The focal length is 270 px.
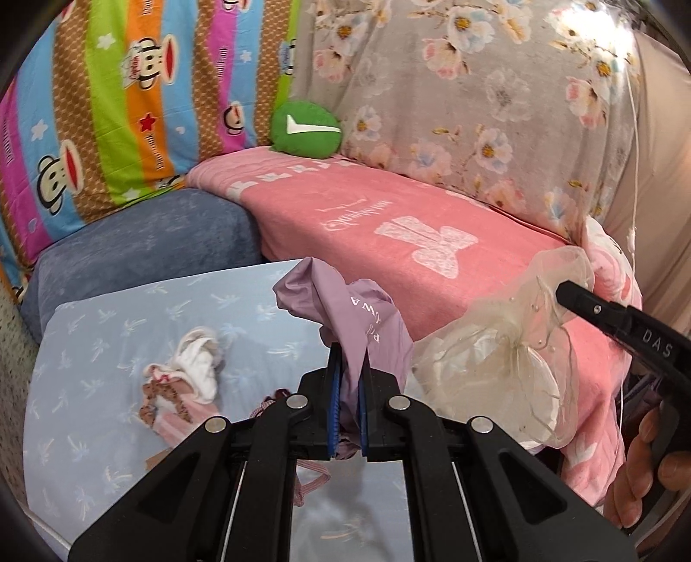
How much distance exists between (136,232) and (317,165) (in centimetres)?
72.5

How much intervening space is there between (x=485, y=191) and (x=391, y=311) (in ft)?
3.368

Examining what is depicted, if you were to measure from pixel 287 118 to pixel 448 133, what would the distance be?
28.64 inches

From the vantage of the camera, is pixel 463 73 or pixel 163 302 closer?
pixel 163 302

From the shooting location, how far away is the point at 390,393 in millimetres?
85

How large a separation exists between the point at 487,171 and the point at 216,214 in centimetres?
98.3

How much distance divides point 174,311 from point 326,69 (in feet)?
3.964

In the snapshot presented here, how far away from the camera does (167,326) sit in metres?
0.351

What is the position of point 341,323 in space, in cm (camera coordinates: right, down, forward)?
(-0.4, 1.7, 11.2)

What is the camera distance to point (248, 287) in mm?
461

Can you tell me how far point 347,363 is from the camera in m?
0.100

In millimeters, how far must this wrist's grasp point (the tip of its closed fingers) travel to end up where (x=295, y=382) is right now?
233

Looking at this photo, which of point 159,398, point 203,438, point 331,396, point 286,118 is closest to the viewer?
point 203,438

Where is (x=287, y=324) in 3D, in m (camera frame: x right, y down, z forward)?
(-0.101, 0.066, 0.410)

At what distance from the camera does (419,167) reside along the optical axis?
1.053 meters

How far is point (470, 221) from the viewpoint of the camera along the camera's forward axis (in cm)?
77.9

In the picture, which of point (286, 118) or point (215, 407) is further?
point (286, 118)

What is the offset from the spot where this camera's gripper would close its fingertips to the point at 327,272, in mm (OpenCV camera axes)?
(-12, -40, 3)

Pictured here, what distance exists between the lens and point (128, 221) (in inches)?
24.00

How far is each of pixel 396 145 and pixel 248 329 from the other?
1022 millimetres

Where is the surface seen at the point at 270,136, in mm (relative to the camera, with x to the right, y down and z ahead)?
(-394, -708, 1111)

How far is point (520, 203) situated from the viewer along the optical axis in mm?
863

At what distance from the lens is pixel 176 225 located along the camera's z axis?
0.633 m

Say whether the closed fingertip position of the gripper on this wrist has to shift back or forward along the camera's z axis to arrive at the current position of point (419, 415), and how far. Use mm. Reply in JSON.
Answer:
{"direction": "back", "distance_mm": 60}

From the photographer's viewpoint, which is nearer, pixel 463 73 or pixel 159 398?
pixel 159 398

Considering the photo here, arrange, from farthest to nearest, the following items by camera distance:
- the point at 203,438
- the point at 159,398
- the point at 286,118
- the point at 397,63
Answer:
1. the point at 286,118
2. the point at 397,63
3. the point at 159,398
4. the point at 203,438

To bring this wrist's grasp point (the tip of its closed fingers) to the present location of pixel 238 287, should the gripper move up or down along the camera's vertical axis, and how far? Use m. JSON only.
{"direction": "up", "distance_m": 0.026}
